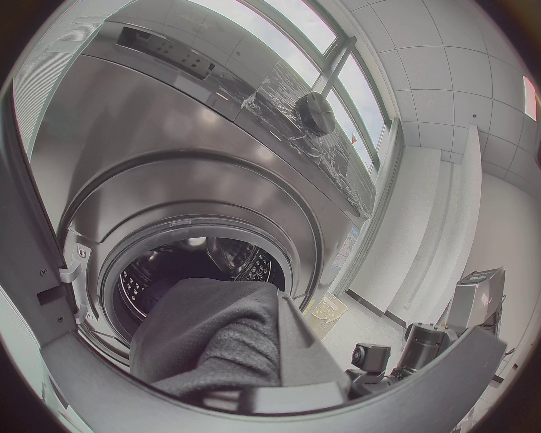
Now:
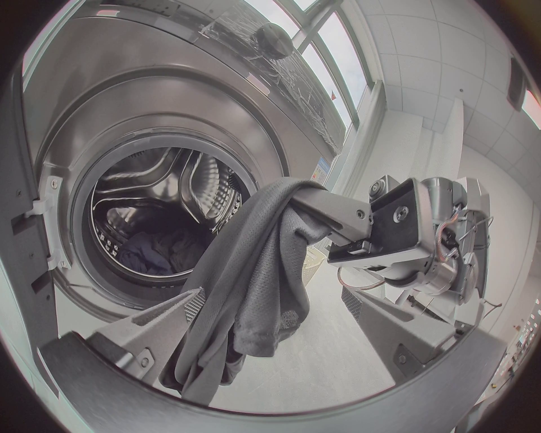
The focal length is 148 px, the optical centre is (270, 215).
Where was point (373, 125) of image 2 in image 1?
[394, 165]
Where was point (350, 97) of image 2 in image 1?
[369, 137]
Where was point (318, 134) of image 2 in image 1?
[352, 205]
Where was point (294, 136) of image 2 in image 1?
[329, 212]
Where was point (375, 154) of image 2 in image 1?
[396, 193]
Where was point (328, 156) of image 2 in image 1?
[360, 222]
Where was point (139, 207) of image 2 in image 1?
[166, 252]
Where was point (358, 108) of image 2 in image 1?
[377, 148]
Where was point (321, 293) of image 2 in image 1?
[339, 343]
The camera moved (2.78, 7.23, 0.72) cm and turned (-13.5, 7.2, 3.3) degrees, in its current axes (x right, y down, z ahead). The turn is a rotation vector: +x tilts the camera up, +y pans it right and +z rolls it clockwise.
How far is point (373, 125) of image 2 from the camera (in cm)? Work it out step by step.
Match in image 1: (394, 165)
Lens distortion: too large to triangulate
Depth by eye ≈ 150.2 cm
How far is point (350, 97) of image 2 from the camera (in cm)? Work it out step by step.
Match in image 1: (369, 137)
Lens distortion: too large to triangulate
Depth by eye ≈ 124.8 cm
